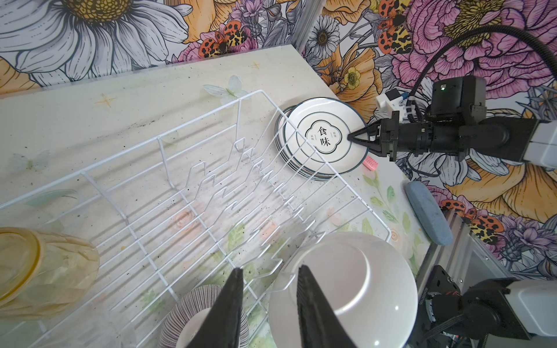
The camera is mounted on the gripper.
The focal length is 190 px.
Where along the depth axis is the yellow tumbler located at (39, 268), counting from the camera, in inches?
Approx. 6.9 in.
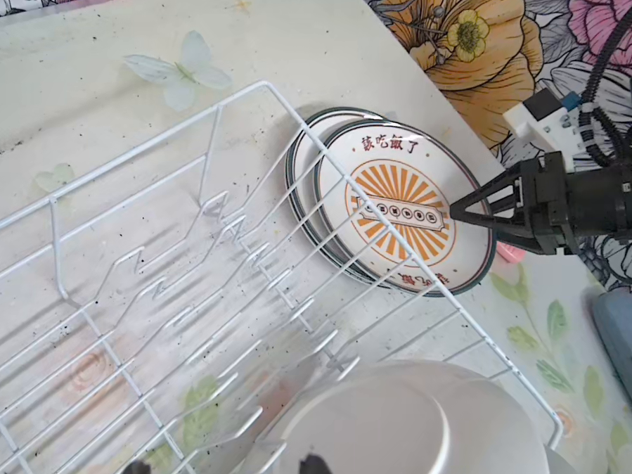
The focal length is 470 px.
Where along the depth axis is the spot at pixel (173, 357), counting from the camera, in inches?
Approx. 14.7 in.
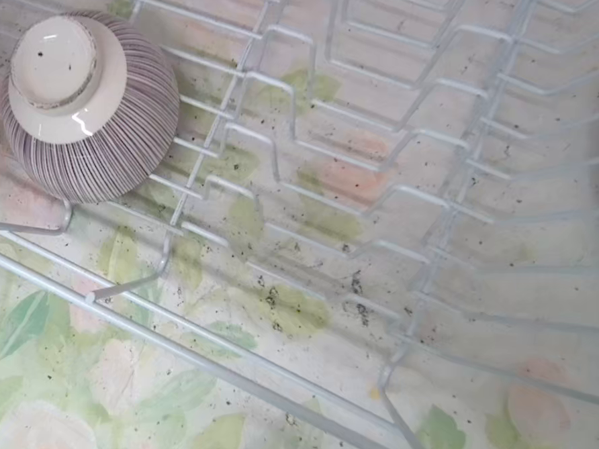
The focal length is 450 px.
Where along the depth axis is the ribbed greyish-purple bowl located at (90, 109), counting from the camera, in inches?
Approx. 8.8 in.
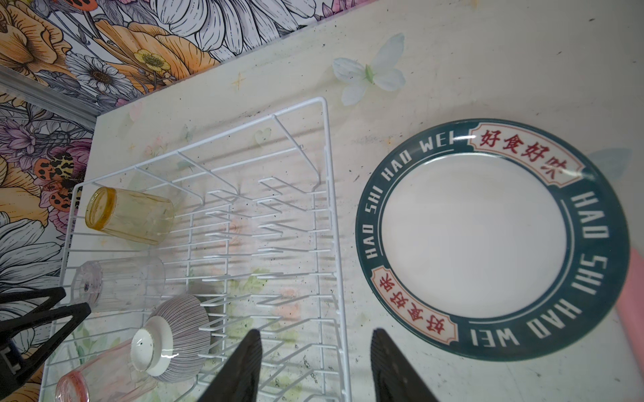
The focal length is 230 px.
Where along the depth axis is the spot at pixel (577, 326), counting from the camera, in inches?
Approx. 6.6 in.
